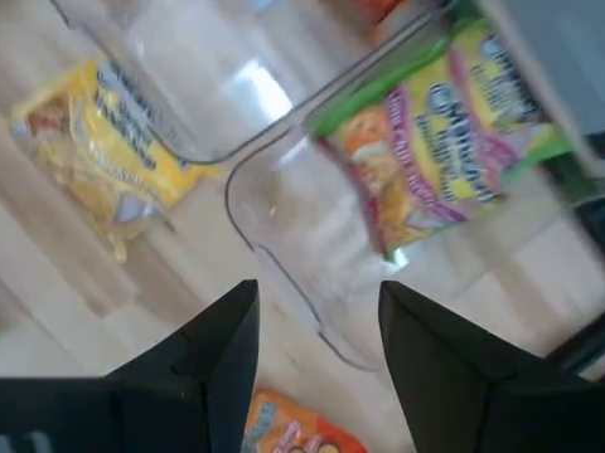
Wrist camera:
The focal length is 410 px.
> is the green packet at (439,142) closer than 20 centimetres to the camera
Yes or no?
No
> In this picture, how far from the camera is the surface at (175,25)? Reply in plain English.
Estimated at 33.7 centimetres.
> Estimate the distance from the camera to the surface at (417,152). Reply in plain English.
Around 31.9 centimetres.
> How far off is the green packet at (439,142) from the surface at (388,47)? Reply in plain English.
That's roughly 10.5 centimetres.
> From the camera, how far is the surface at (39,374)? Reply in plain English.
About 35.5 centimetres.
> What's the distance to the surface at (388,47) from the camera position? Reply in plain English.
It's roughly 35.8 centimetres from the lens.
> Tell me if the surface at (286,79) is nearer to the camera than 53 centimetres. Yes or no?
Yes
